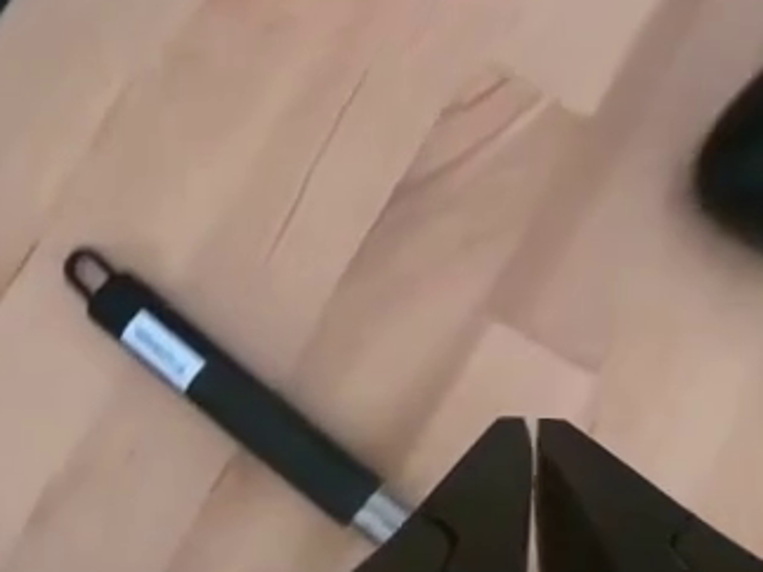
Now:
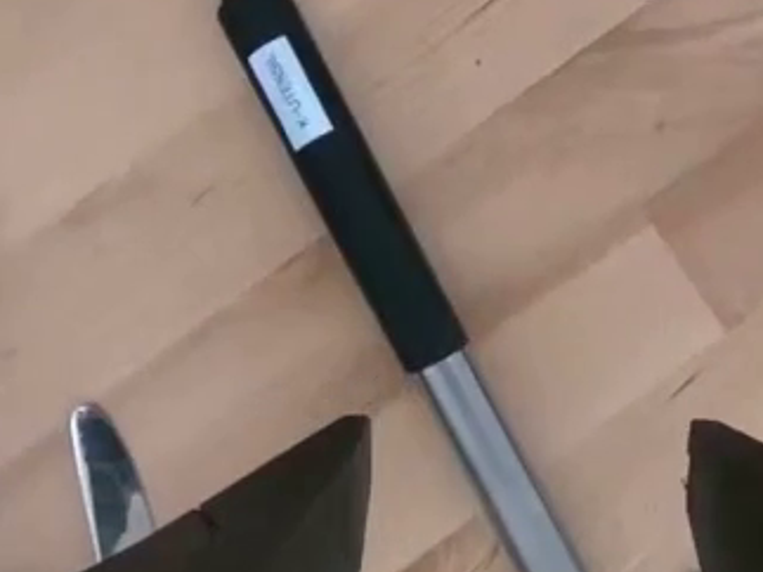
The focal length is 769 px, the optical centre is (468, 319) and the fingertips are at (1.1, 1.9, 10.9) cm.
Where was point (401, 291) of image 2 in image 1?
[309, 464]
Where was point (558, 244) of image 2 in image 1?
[428, 368]
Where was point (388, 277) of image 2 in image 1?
[296, 457]
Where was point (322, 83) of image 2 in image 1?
[184, 331]
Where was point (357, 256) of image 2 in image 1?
[265, 451]
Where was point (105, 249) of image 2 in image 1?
[70, 532]
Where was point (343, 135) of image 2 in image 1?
[216, 364]
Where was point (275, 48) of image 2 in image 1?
[139, 321]
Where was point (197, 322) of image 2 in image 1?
[165, 558]
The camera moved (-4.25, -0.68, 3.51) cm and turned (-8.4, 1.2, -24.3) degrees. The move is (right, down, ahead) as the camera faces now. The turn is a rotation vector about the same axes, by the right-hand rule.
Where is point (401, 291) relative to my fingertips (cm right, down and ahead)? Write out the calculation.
In image 1: (309, 464)
Lens distortion: small
Without the rotation = (309, 464) rotated by (8.4, -1.2, 24.3) degrees = (272, 273)
Parallax in x = 272 − 401 = -129 px
Pixels from centre = 272 − 468 = -196 px
Depth = (focal length × move right − pixels from centre × move ahead) ÷ parallax = (769 × (-4.25) − (-196) × 3.51) ÷ (-129) = (-3268.25 − (-687.96)) ÷ (-129) = -2580.29 ÷ (-129) = 20.0 cm
Right of the camera = (x − centre x) × depth ÷ focal length = (401 − 468) × 20.0 ÷ 769 = -1.7 cm
Down from the camera = (y − centre y) × depth ÷ focal length = (291 − 319) × 20.0 ÷ 769 = -0.7 cm
From the fingertips = (right, down, depth) − fingertips = (-1.7, -0.7, 20.0) − (1.1, 1.9, 10.9) = (-2.8, -2.6, 9.1) cm
Would closing now pinch that exact spot? no
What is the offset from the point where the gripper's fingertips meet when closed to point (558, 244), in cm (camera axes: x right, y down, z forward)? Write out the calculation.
In image 1: (428, 368)
Lens distortion: small
Without the rotation = (428, 368) rotated by (8.4, -1.2, 24.3) degrees = (419, 234)
Parallax in x = 419 − 558 = -139 px
Pixels from centre = 419 − 468 = -49 px
Depth = (focal length × move right − pixels from centre × move ahead) ÷ parallax = (769 × (-4.25) − (-49) × 3.51) ÷ (-139) = (-3268.25 − (-171.99)) ÷ (-139) = -3096.26 ÷ (-139) = 22.3 cm
Right of the camera = (x − centre x) × depth ÷ focal length = (558 − 468) × 22.3 ÷ 769 = 2.6 cm
Down from the camera = (y − centre y) × depth ÷ focal length = (244 − 319) × 22.3 ÷ 769 = -2.2 cm
From the fingertips = (right, down, depth) − fingertips = (2.6, -2.2, 22.3) − (1.1, 1.9, 10.9) = (1.5, -4.1, 11.4) cm
Would closing now pinch that exact spot? no
